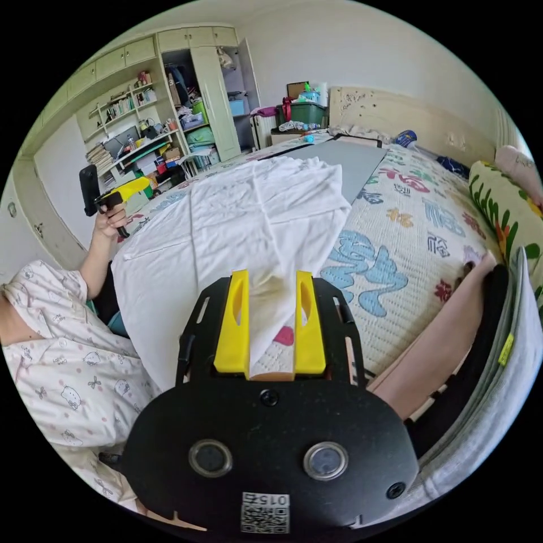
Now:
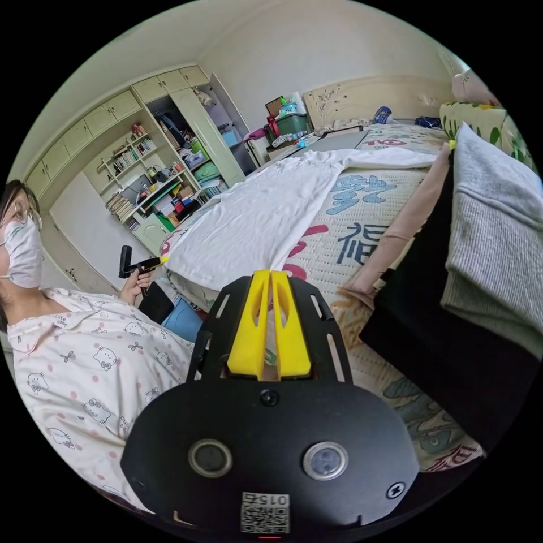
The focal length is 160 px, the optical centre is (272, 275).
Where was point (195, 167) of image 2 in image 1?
[190, 129]
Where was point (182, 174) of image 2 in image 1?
[173, 134]
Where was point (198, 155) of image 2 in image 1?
[197, 117]
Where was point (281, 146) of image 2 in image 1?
[288, 132]
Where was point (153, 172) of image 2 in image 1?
[144, 126]
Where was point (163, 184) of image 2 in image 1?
[151, 141]
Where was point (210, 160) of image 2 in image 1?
[208, 125]
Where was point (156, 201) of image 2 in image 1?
[139, 157]
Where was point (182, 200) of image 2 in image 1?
[167, 162]
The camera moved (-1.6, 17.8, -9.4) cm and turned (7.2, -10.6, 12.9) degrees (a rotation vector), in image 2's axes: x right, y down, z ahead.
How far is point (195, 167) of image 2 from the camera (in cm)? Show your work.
Same point in image 1: (190, 129)
Lens distortion: too large to triangulate
Depth by eye ≈ 220.0 cm
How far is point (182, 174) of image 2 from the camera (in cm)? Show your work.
Same point in image 1: (173, 134)
Lens distortion: too large to triangulate
Depth by eye ≈ 211.3 cm
